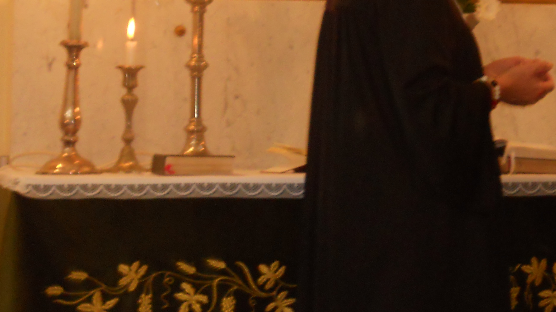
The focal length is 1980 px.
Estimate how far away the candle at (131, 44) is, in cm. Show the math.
Endpoints: (131, 16), (131, 65)
Actual size ≈ 10.0 cm
Apparent size = 65 - 16 = 49 px
Distance from the camera = focal length * actual size / apparent size = 1980 * 10.0 / 49 = 404.1 cm
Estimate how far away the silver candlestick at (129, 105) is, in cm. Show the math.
Endpoints: (125, 64), (125, 171)
Actual size ≈ 21.9 cm
Apparent size = 171 - 64 = 107 px
Distance from the camera = focal length * actual size / apparent size = 1980 * 21.9 / 107 = 405.3 cm
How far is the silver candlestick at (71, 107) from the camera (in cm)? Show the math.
Endpoints: (68, 39), (67, 174)
Actual size ≈ 27.1 cm
Apparent size = sqrt((68 - 67)^2 + (174 - 39)^2) = 135 px
Distance from the camera = focal length * actual size / apparent size = 1980 * 27.1 / 135 = 397.5 cm
